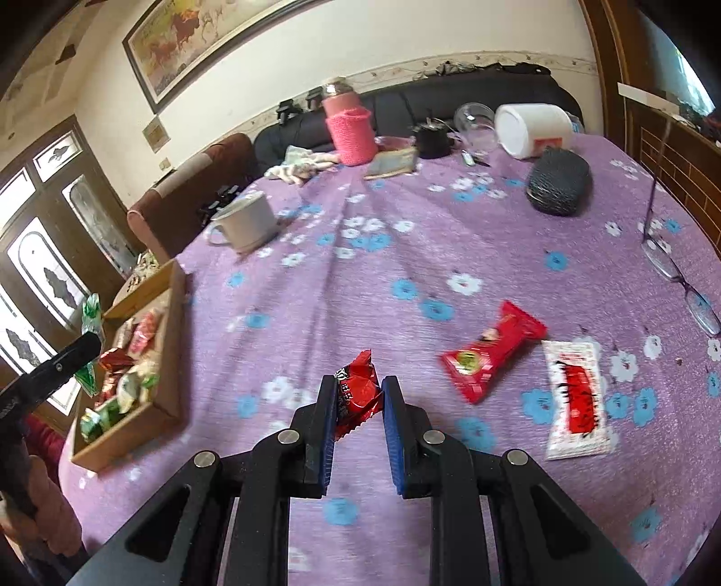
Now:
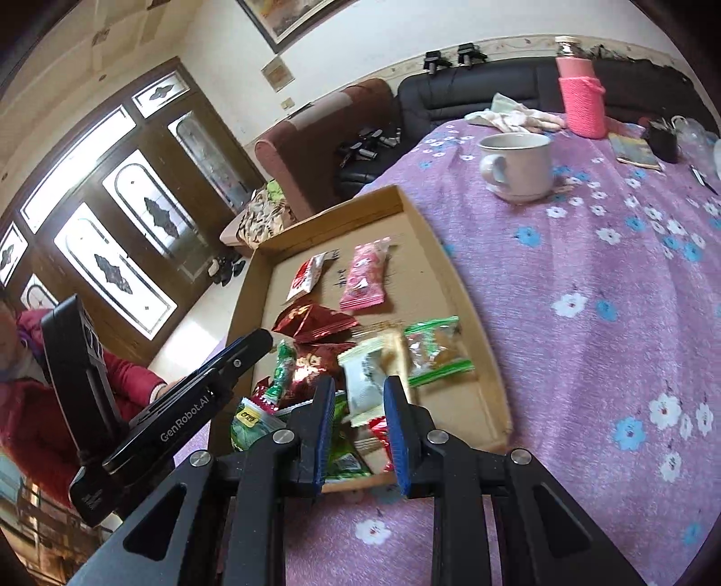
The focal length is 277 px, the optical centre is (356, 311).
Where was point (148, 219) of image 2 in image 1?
[49, 291]
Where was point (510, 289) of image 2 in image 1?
[209, 321]
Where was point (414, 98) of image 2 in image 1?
[267, 150]
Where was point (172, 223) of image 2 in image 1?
[70, 294]
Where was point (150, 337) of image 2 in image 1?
[66, 412]
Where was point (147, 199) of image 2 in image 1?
[46, 270]
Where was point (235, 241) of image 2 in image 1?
hidden
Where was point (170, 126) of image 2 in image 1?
[64, 191]
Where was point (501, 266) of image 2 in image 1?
[211, 306]
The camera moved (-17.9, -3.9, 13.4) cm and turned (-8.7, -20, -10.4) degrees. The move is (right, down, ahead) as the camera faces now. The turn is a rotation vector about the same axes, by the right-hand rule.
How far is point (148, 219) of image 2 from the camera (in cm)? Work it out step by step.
In image 1: (49, 291)
Lens distortion: too large to triangulate
Estimated depth: about 211.0 cm
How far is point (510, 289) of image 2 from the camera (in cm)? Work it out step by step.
In image 1: (209, 321)
Lens distortion: too large to triangulate
Estimated depth: about 19.4 cm
